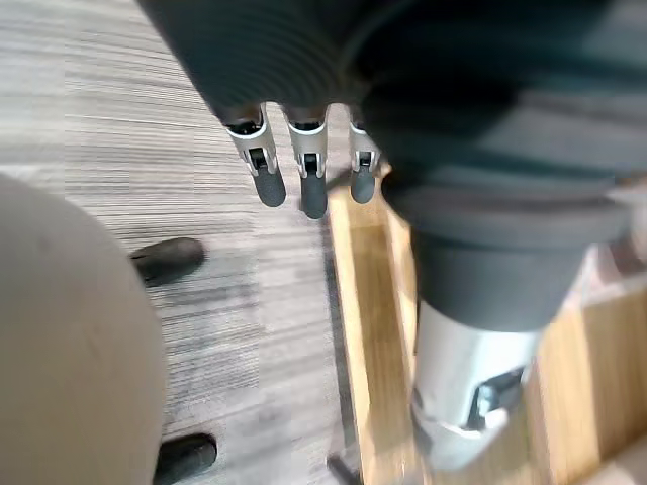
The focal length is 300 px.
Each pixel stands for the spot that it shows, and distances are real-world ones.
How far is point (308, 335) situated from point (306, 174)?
0.50 meters

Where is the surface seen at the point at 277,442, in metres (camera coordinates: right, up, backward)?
(-0.104, -0.351, -0.549)

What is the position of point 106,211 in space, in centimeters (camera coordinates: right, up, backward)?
(-35.5, 5.7, -47.3)

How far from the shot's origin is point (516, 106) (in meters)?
0.04

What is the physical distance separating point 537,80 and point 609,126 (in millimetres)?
13

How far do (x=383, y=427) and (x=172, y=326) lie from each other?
0.40 meters

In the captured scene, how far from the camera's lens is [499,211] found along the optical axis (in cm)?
5.3

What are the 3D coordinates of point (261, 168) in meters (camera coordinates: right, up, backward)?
(-0.032, 0.035, -0.132)

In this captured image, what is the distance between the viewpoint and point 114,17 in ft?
1.65

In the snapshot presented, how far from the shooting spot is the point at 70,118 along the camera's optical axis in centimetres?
46.6

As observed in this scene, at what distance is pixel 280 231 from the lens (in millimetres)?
592

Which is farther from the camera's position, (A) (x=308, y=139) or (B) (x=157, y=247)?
(B) (x=157, y=247)

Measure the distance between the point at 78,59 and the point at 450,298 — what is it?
671 mm

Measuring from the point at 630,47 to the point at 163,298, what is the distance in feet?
1.84

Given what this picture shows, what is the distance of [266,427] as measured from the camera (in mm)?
544

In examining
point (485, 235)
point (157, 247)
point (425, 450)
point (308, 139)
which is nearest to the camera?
point (485, 235)

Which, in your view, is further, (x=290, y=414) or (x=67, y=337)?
(x=290, y=414)

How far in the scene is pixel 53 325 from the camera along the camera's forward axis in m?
0.14

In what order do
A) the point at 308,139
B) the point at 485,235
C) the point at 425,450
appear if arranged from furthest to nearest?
the point at 308,139 → the point at 425,450 → the point at 485,235

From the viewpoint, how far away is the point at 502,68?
0.135 ft

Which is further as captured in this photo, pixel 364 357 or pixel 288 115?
pixel 364 357

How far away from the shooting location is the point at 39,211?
0.548ft
